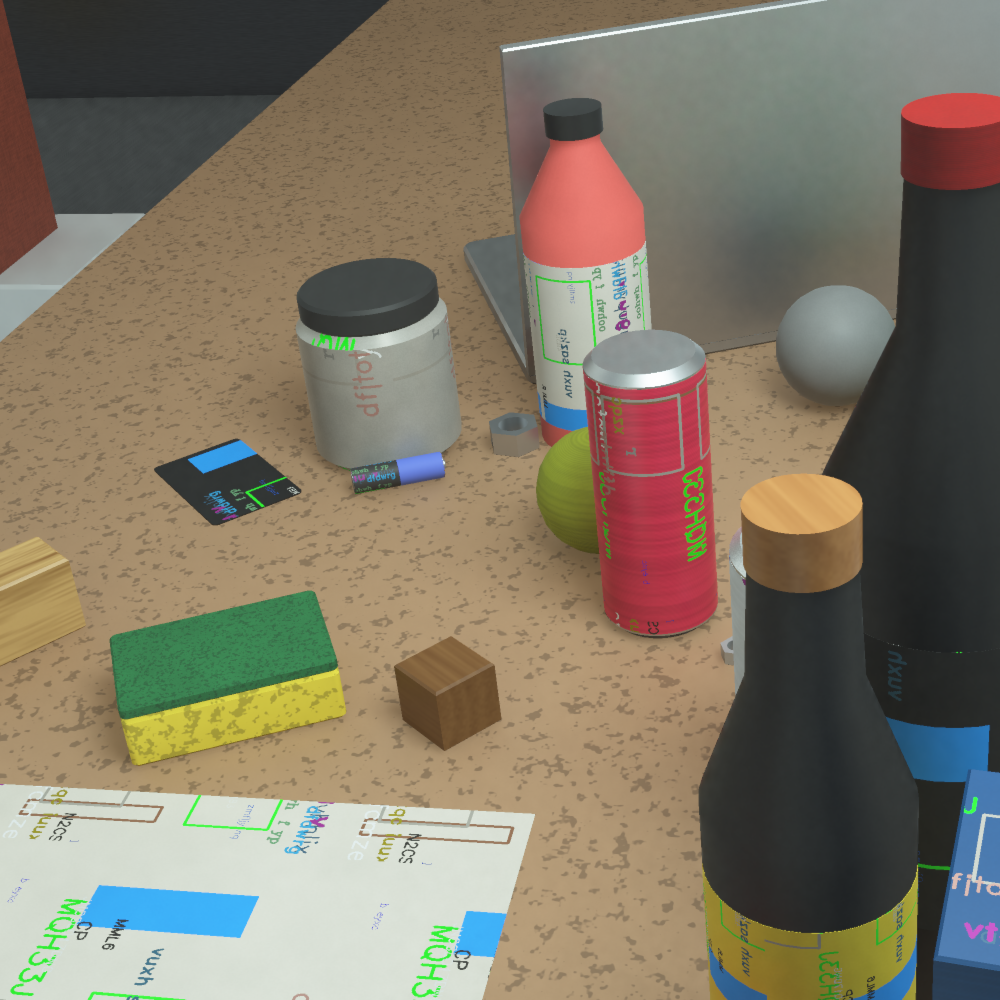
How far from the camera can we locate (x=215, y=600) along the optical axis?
862mm

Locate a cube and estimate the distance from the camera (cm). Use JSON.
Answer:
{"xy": [448, 692], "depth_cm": 72.5}

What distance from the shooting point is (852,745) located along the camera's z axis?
450 millimetres

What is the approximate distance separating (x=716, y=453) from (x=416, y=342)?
0.566 ft

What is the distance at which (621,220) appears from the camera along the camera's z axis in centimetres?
89.2

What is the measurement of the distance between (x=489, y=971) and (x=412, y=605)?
0.249 m

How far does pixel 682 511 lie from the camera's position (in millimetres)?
758

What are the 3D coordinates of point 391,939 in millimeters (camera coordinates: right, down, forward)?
(-40, 163, 642)

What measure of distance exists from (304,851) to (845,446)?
11.64 inches

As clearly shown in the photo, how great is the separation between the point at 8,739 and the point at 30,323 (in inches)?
19.47

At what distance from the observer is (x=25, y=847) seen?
71.1cm

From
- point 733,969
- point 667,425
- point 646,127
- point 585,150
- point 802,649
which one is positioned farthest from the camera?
point 646,127

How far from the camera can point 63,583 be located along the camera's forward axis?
2.743 feet

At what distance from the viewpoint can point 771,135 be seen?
3.181ft

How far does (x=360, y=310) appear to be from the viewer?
909 millimetres

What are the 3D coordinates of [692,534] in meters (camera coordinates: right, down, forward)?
(0.085, 0.015, 0.766)

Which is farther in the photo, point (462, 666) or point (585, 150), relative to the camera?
point (585, 150)

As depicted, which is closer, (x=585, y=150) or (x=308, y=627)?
(x=308, y=627)

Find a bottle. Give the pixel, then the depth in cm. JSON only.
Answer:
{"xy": [807, 775], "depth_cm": 44.9}
